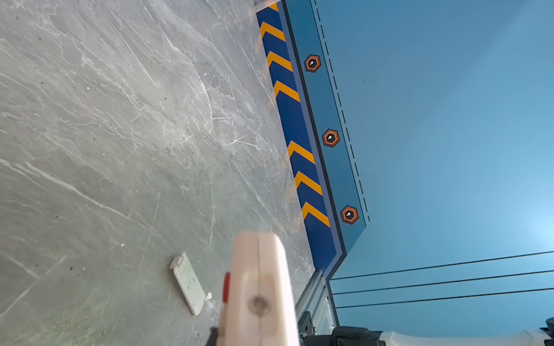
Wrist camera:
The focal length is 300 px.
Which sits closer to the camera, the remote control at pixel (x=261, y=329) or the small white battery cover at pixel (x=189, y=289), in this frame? The remote control is the nearer one.
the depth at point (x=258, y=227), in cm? Looks like 48.7 cm.
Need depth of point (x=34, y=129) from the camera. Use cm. The camera is 18.3 cm from point (x=34, y=129).
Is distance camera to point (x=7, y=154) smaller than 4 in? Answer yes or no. No.
